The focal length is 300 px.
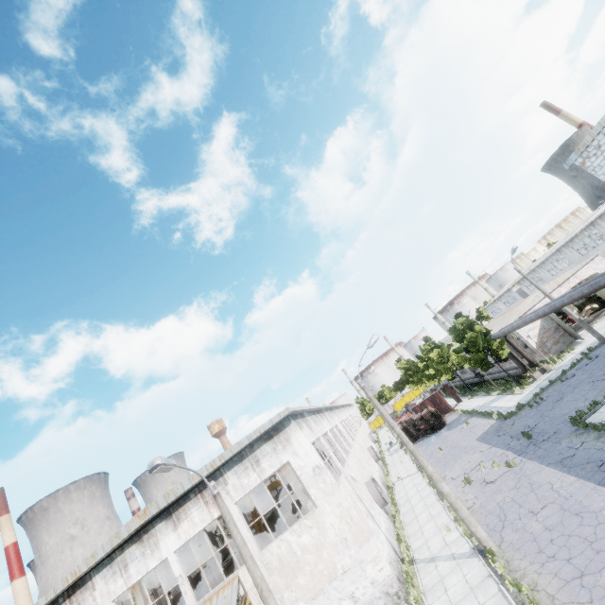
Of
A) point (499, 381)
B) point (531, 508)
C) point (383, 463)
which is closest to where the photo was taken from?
point (531, 508)

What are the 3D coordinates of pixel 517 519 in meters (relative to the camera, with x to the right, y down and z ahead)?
(9.75, 9.83, 13.71)

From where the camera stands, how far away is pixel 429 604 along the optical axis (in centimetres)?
1291

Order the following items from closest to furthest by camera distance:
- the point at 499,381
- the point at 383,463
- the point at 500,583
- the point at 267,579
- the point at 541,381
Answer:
the point at 500,583
the point at 267,579
the point at 541,381
the point at 499,381
the point at 383,463

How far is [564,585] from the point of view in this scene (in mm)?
9523

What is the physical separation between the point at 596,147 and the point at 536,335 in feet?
70.4

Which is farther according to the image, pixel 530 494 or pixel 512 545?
pixel 530 494

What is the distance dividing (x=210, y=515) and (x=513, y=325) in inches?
1059

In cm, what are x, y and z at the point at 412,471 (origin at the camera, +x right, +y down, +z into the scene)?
(1130, 1731, 3103)

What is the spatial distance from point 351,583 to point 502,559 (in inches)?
265

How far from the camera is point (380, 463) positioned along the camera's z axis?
4206 centimetres

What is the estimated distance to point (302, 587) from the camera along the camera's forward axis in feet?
47.6

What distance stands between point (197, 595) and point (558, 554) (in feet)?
84.6

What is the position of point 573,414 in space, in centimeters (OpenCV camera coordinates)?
(1637, 677, 1828)

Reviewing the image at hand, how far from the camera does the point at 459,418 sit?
36281mm

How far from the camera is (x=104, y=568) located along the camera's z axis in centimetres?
1659

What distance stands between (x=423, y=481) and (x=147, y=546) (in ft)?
70.1

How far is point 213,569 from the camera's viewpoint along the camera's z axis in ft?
86.4

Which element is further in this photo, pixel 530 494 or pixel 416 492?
pixel 416 492

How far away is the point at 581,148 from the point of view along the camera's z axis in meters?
16.8

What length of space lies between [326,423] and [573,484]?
1640 centimetres

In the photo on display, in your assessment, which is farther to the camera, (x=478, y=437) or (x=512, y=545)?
(x=478, y=437)

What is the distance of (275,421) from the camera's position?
1650 centimetres
